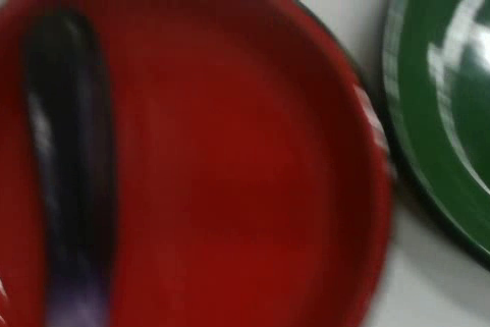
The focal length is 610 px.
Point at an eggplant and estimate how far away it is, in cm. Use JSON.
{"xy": [70, 203], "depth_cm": 30.7}
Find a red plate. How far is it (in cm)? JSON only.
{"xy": [252, 203], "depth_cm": 32.2}
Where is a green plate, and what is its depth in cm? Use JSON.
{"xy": [456, 122], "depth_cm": 30.7}
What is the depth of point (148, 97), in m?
0.33
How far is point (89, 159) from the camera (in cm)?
30.5
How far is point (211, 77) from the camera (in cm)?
32.7
